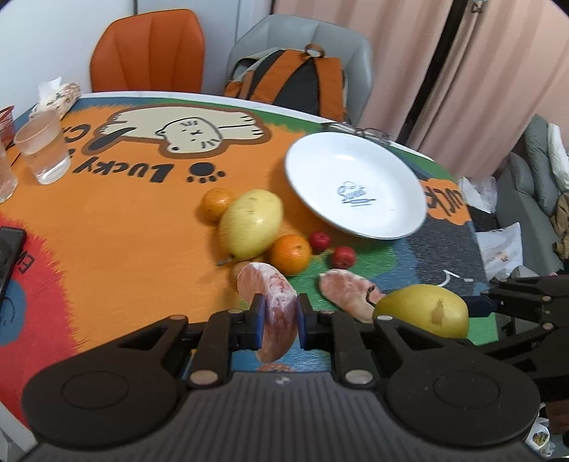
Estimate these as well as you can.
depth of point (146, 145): 37.4 cm
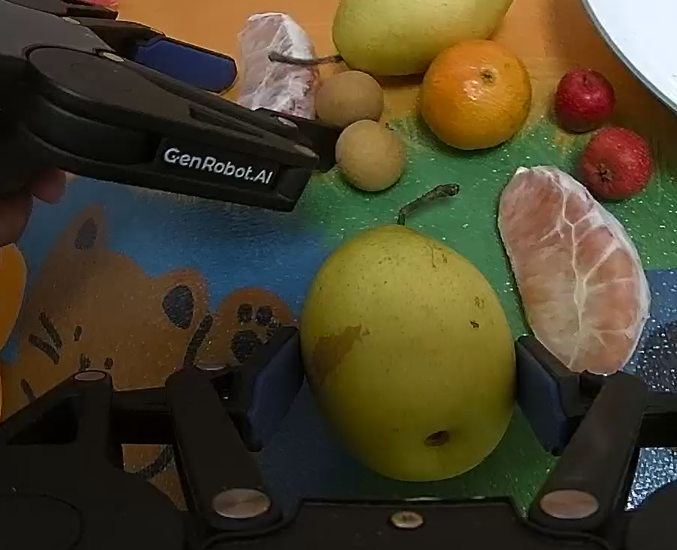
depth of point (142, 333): 22.6 cm
